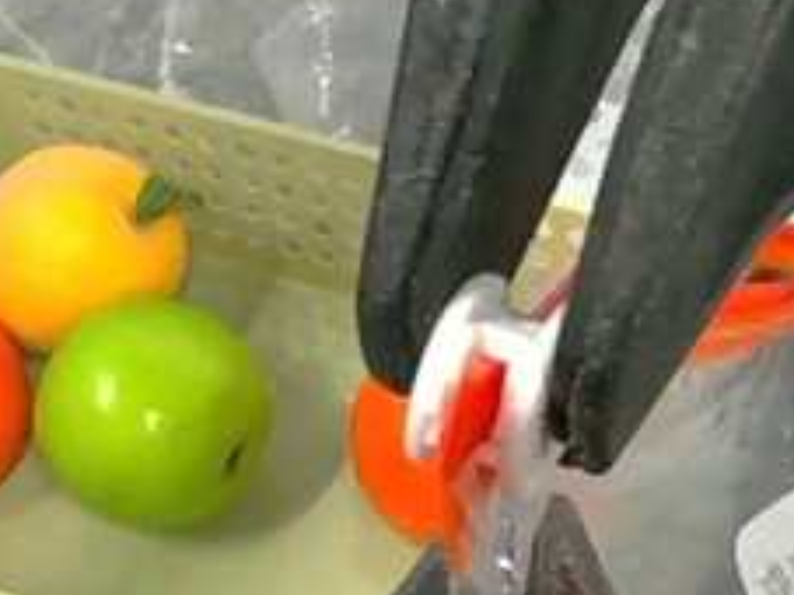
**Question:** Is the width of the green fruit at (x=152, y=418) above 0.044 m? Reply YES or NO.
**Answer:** YES

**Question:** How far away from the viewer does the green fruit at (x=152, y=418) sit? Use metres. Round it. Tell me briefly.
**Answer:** Depth: 0.45 m.

